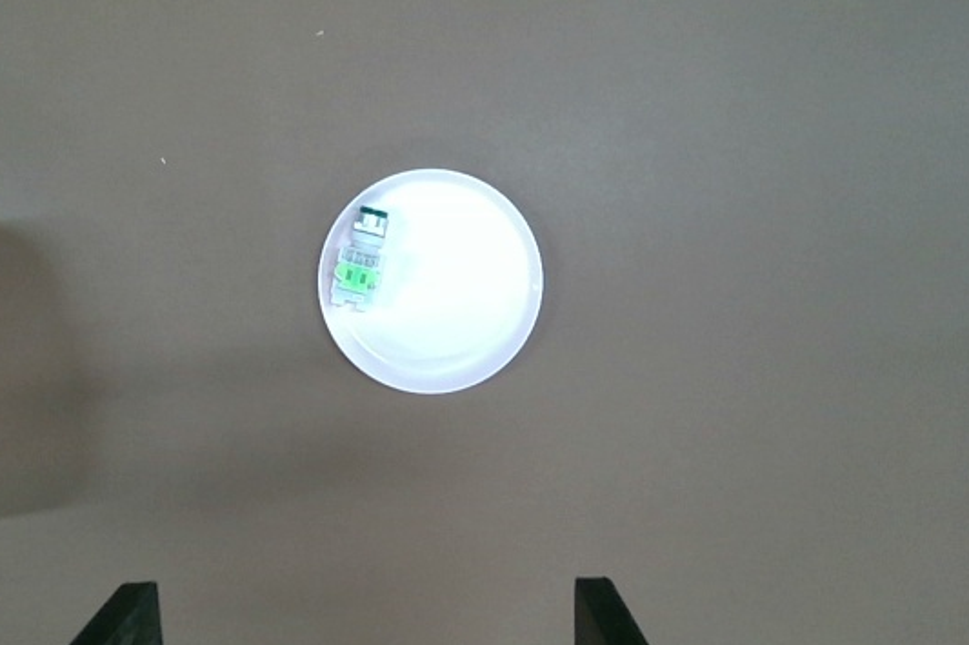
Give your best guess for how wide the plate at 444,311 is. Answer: Close to 185 mm.
